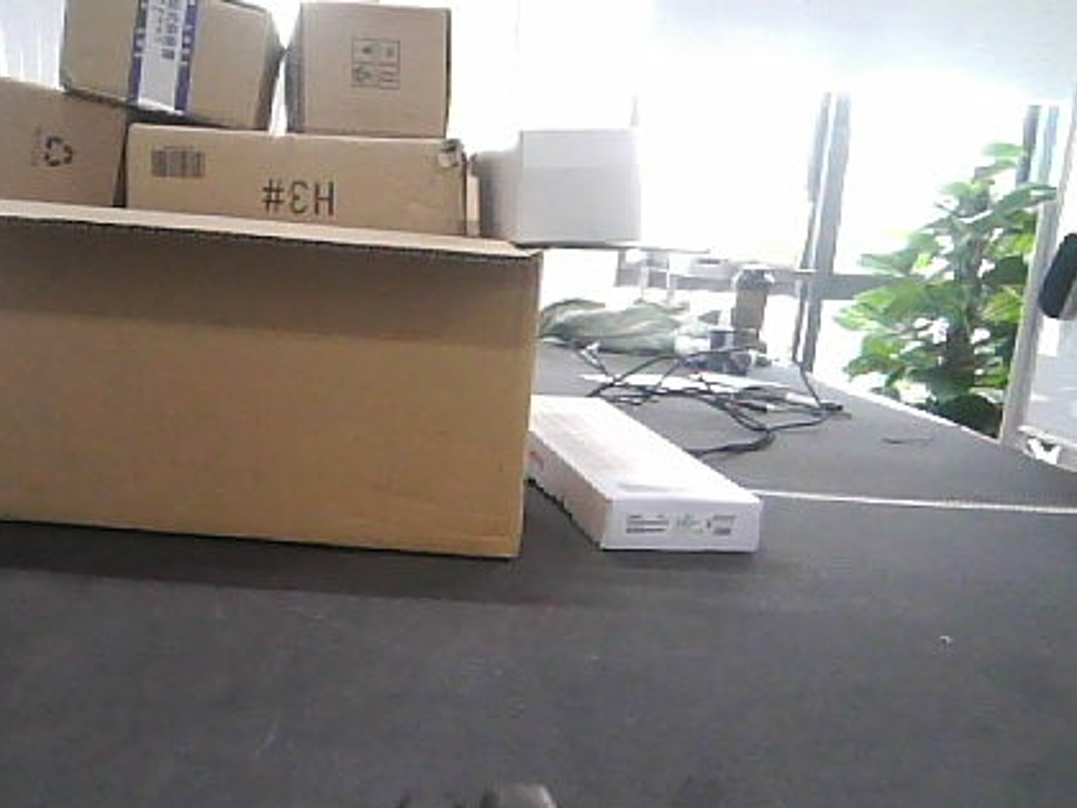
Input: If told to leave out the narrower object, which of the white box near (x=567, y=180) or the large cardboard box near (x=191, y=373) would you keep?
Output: the large cardboard box
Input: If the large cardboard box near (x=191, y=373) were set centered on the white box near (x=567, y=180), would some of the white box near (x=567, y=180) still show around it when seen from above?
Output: no
